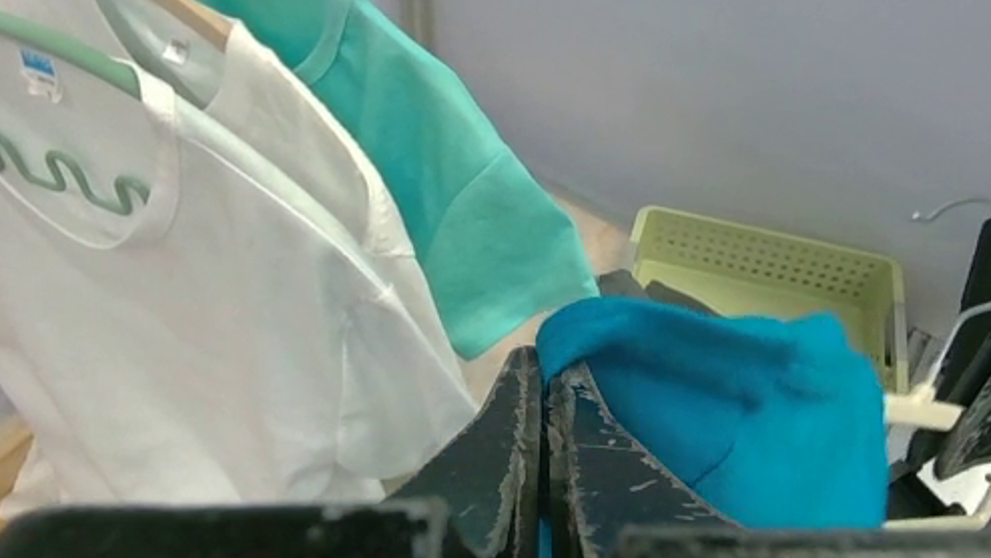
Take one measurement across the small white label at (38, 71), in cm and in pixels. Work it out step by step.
True span ≈ 2.5 cm
Endpoints: (31, 51), (48, 98)
Span in pixels = sqrt((48 - 31)^2 + (98 - 51)^2) = 50 px
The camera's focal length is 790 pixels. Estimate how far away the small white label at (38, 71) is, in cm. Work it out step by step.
Distance from the camera = focal length * true span / span in pixels = 790 * 2.5 / 50 = 39.5 cm
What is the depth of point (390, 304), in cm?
39.6
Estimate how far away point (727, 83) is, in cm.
85.0
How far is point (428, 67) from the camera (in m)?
0.45
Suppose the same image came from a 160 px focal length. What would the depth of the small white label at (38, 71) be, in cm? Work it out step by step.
Distance from the camera = focal length * true span / span in pixels = 160 * 2.5 / 50 = 8.0 cm
